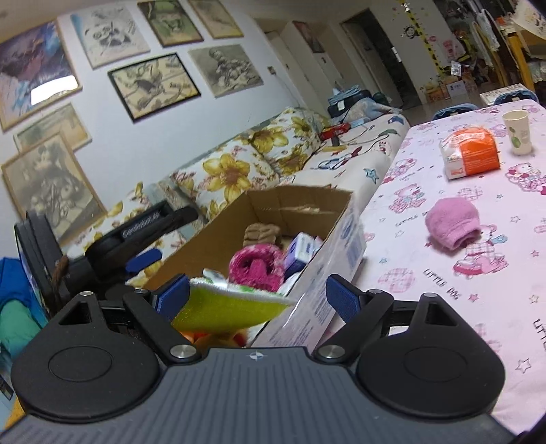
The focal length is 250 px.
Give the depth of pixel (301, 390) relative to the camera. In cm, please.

around 4.3 centimetres

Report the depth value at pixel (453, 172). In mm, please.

around 363 millimetres

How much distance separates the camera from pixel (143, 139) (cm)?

around 121.1 centimetres

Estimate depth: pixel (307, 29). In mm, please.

around 2596 millimetres

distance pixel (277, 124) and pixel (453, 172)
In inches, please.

around 49.5 inches

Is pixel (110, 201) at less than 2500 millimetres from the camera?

yes

